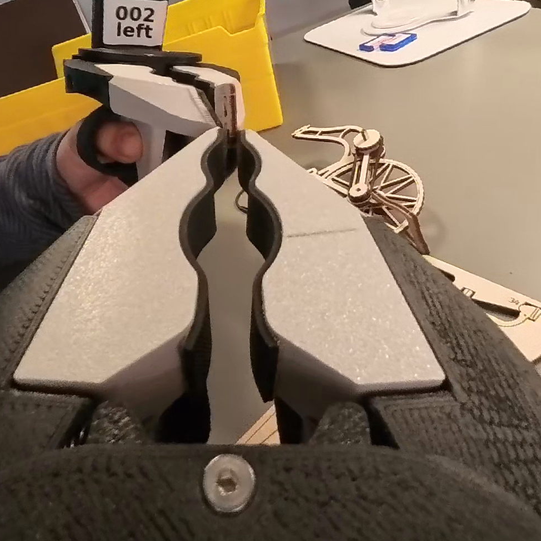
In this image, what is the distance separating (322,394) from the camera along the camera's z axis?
0.074 m

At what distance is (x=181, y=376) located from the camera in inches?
3.01

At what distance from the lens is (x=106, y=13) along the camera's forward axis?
23.4cm

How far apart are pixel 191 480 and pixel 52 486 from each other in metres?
0.015

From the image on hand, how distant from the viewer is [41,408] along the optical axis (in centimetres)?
6.5

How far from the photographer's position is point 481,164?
27.5 cm

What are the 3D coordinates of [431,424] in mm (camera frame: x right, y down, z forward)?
(21, 19, 67)

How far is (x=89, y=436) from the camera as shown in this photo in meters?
0.063

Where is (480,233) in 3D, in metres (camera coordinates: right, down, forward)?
(0.105, -0.022, 0.238)

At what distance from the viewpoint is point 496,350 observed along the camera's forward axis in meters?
0.076

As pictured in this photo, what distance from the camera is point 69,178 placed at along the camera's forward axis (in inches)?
9.80

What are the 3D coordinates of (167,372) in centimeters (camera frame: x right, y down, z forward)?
(-1.6, 1.5, 7.3)

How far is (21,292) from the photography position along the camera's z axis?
0.256 feet
